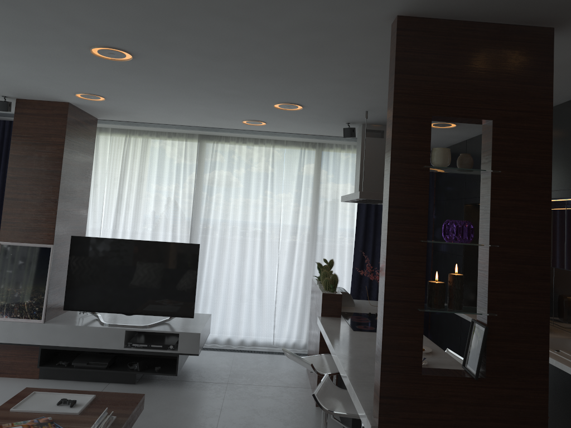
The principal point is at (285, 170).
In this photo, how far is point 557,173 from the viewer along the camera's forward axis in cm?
352

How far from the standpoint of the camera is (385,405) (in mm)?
2074

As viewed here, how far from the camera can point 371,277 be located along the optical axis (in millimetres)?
2338

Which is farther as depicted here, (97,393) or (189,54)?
(97,393)

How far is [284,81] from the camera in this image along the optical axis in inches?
137

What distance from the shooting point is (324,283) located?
4452 millimetres

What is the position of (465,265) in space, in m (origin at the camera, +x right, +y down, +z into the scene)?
(1.87, 0.99, 5.11)

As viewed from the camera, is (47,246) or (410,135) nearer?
(410,135)

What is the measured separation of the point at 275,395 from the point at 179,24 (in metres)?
3.40

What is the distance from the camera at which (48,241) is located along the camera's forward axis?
4.56 metres

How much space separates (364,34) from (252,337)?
4496mm

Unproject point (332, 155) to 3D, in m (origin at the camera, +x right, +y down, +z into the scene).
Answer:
(0.59, -0.19, 6.26)

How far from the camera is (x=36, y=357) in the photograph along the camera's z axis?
14.6ft

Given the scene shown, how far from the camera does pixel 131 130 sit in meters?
6.20

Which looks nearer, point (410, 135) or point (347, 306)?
point (410, 135)

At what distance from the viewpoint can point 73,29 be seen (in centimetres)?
271

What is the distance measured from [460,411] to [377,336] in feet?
1.47

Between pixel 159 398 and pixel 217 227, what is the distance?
230 centimetres

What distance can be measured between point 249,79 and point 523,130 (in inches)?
74.2

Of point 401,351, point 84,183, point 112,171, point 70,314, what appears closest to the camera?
point 401,351

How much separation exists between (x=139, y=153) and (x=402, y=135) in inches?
184

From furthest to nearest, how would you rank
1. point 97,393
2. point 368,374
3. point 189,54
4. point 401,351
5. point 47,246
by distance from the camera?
point 47,246
point 97,393
point 189,54
point 368,374
point 401,351

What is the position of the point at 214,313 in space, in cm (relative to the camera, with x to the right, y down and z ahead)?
(-86, 174, 597)
